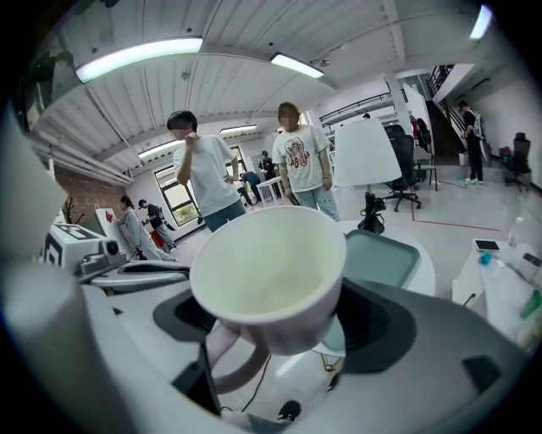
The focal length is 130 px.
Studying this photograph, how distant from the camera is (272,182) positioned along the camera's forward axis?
2885 mm

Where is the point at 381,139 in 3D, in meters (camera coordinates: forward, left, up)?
(0.244, -0.278, 0.199)

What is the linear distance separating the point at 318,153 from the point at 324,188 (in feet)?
1.08

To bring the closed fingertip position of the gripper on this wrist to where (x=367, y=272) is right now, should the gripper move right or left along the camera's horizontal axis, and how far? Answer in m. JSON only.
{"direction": "right", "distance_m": 0.242}

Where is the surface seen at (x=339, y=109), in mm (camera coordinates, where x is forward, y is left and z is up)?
(2876, -1910, 3127)

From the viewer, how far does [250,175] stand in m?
3.68

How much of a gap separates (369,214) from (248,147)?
199.62 inches

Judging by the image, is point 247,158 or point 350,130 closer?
point 350,130

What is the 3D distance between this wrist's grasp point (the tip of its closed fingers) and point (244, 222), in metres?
0.05

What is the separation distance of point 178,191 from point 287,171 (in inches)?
158.52

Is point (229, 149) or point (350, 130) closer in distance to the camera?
point (350, 130)

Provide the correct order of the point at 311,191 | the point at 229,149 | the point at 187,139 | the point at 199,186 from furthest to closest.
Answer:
the point at 311,191 → the point at 229,149 → the point at 199,186 → the point at 187,139

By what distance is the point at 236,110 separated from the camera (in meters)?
2.66

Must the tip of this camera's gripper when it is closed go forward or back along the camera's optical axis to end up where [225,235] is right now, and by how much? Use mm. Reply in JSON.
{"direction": "back", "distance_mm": 19}

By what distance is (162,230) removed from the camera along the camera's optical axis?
2606mm

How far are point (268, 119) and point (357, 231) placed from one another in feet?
14.62

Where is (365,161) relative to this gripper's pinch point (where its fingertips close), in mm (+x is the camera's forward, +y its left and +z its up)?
(166, -241, 193)

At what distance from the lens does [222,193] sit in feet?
3.03

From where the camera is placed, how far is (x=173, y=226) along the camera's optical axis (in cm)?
353.0

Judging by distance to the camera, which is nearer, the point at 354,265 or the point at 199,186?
the point at 354,265

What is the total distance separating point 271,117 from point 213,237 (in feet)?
14.67

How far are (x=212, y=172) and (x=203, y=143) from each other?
0.24m

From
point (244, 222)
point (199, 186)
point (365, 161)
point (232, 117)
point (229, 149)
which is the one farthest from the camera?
point (232, 117)

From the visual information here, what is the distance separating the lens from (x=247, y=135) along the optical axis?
4.41 meters

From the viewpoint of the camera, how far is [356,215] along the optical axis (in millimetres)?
1773

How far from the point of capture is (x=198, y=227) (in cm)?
387.1

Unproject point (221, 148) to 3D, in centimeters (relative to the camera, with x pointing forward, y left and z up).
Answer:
(96.2, 44.3, 56.8)
